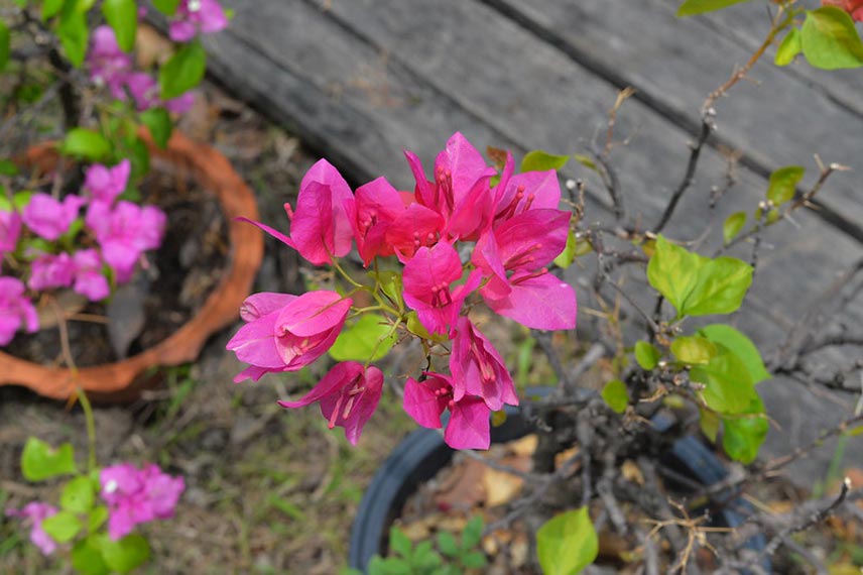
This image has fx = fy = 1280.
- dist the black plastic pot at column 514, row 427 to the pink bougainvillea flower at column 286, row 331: 0.344 m
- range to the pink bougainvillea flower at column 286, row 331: 0.490 m
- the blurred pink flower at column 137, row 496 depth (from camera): 0.830 m
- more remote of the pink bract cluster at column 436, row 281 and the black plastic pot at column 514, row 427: The black plastic pot
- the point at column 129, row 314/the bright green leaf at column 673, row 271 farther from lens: The point at column 129, row 314
